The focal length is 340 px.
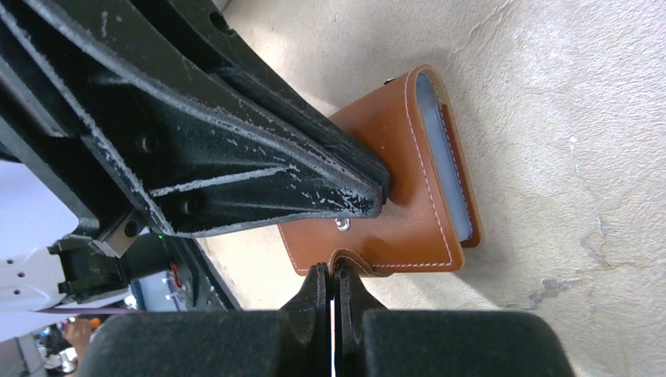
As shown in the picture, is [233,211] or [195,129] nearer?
[195,129]

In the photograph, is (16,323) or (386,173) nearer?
(386,173)

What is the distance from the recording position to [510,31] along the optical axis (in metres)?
0.112

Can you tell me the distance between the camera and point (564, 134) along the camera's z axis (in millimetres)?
107

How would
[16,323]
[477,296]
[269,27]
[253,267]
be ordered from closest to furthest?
[477,296], [269,27], [253,267], [16,323]

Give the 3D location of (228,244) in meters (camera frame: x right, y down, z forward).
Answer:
(-0.115, 0.053, 0.354)

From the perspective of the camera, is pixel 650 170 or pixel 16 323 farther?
pixel 16 323

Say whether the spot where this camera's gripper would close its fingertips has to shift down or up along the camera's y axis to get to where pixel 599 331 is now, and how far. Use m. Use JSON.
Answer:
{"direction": "down", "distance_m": 0.019}

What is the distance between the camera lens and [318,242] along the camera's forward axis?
166mm

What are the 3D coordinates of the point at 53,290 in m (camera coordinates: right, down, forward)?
(-0.322, 0.109, 0.380)

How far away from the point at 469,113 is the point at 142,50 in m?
0.109

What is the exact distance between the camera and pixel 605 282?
10.7 cm

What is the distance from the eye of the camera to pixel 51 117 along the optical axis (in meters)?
0.092

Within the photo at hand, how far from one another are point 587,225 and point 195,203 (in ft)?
0.451

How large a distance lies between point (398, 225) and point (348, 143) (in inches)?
1.45

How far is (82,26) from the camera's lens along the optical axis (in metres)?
0.079

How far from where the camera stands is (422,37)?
13.6 centimetres

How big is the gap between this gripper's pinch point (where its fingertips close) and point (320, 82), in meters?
0.097

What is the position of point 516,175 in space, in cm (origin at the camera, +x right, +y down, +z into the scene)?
(6.3, -0.6, 12.0)

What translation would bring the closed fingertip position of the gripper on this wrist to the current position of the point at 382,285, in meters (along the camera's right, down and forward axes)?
(0.025, 0.024, 0.039)

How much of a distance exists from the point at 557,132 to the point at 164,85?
0.118 metres

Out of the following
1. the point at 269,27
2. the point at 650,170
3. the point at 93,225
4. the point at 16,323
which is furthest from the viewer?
the point at 16,323

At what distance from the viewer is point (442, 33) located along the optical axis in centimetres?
13.0

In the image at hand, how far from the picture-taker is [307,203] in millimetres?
126

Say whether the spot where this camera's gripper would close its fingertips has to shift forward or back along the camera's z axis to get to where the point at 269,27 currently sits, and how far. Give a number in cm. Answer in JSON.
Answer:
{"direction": "forward", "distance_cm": 6.6}

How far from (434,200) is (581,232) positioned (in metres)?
0.047
